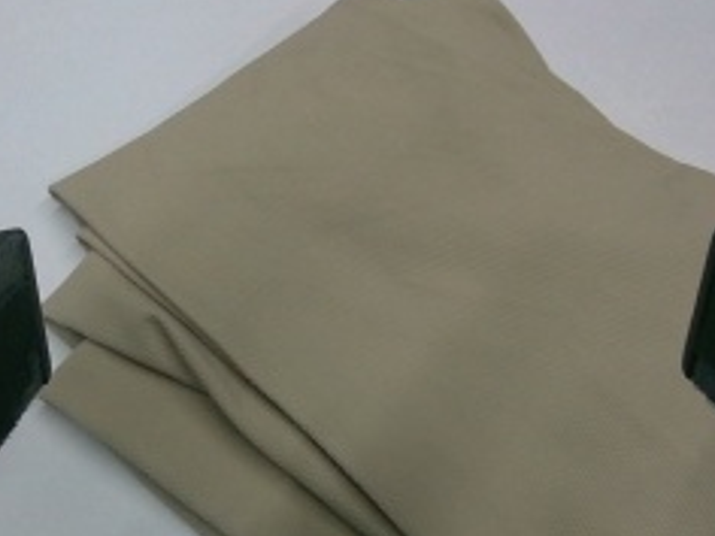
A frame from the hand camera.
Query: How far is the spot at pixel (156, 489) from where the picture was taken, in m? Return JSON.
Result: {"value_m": 0.157}
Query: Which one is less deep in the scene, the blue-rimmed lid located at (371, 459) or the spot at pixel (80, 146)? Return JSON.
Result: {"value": null}
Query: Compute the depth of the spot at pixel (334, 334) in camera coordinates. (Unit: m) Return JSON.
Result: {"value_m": 0.168}
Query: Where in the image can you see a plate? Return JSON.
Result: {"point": null}
